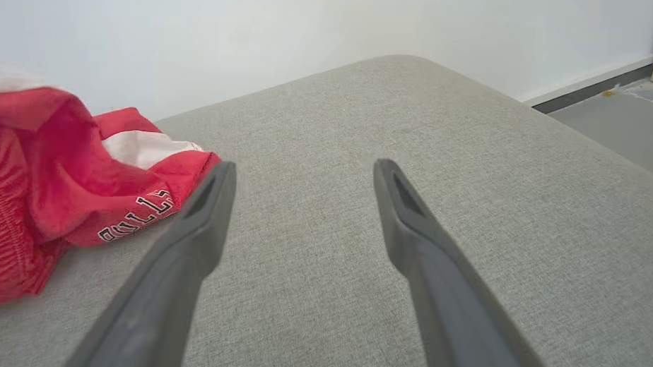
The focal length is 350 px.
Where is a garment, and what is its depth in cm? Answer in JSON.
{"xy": [10, 178], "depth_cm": 20.2}
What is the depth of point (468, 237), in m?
0.219
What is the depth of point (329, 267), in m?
0.215
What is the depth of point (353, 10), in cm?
62.1
